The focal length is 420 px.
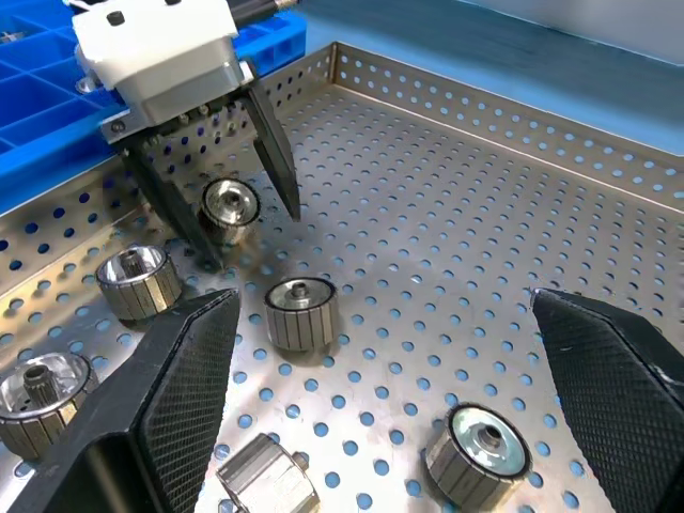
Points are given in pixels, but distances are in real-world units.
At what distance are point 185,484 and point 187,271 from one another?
0.611 ft

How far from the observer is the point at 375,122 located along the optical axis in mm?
384

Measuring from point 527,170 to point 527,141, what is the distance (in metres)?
0.030

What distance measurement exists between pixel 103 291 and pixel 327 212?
0.477 ft

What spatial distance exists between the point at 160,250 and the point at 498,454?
17.9 cm

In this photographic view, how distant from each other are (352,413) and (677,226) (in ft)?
0.997

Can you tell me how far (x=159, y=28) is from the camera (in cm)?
15.0

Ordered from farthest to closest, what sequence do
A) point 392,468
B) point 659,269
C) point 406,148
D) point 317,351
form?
point 406,148 > point 659,269 > point 317,351 > point 392,468

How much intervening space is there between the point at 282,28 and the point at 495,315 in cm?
28.4

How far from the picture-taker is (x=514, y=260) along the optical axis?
27.8 cm

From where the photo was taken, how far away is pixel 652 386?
0.205 feet

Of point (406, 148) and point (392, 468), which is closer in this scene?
point (392, 468)

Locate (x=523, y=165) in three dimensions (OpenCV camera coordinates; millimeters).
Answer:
(160, -80, 360)

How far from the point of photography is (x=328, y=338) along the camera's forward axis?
20.5 cm

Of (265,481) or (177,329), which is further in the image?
(265,481)

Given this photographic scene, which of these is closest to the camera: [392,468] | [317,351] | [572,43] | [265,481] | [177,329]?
[177,329]

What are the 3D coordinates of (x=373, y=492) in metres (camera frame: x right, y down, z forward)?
(0.015, 0.098, 0.173)

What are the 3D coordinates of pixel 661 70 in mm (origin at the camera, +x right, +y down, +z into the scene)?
(405, -236, 520)

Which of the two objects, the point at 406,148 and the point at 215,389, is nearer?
the point at 215,389

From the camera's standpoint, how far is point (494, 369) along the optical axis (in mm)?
220

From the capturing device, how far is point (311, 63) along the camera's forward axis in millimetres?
375

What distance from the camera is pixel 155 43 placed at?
0.490ft

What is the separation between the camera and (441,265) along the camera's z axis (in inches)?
10.50
